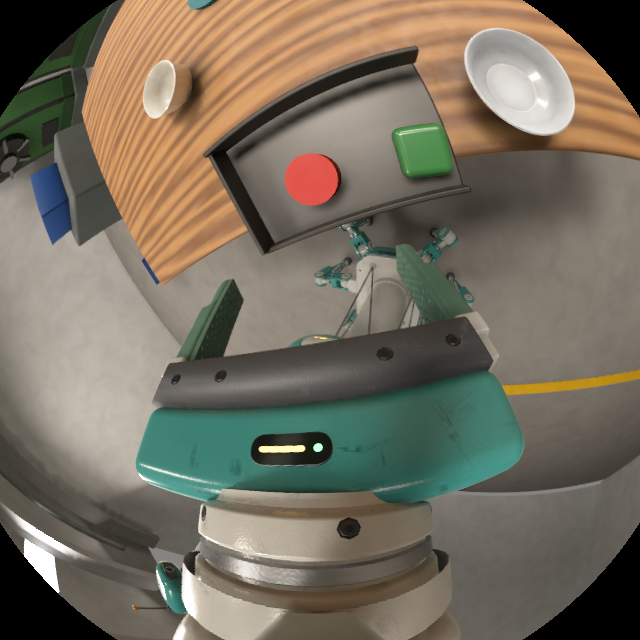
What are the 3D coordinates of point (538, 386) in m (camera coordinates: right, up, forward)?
(1.615, -0.491, 1.083)

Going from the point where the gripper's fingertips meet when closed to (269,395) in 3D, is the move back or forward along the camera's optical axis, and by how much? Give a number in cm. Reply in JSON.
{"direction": "back", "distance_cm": 9.2}

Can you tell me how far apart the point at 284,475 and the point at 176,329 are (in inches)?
164.64

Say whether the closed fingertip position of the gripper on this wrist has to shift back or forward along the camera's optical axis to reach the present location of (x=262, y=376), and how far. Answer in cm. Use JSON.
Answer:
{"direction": "back", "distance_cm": 8.6}

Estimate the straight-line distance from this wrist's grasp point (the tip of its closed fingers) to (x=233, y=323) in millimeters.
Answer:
63

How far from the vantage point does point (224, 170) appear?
185mm

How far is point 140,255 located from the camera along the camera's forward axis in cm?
236.4

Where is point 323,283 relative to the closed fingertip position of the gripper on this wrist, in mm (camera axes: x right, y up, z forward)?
(21, 145, 943)

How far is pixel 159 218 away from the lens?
485 millimetres

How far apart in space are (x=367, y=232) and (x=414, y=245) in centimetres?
24.2

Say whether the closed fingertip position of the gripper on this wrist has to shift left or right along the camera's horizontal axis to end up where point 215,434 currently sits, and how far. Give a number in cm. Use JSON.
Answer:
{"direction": "left", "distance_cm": 2.3}

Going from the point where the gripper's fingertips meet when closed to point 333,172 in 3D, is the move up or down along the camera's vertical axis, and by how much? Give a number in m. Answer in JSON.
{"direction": "up", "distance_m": 0.101}

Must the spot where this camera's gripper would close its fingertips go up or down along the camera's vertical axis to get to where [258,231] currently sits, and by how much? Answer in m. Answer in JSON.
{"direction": "up", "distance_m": 0.063}

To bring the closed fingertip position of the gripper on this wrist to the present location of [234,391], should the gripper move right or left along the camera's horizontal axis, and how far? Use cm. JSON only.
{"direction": "left", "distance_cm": 2.1}

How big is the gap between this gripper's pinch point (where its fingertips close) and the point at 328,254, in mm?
1157

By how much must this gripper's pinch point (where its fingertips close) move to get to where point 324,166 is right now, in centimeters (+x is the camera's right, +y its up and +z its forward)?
(0.8, 10.6, 2.4)

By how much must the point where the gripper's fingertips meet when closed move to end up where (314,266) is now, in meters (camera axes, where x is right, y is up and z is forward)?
(-0.029, 0.292, 1.204)

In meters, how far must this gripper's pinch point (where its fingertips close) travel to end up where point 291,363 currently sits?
0.096

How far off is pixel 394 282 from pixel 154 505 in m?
5.748

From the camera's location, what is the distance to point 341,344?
66 mm
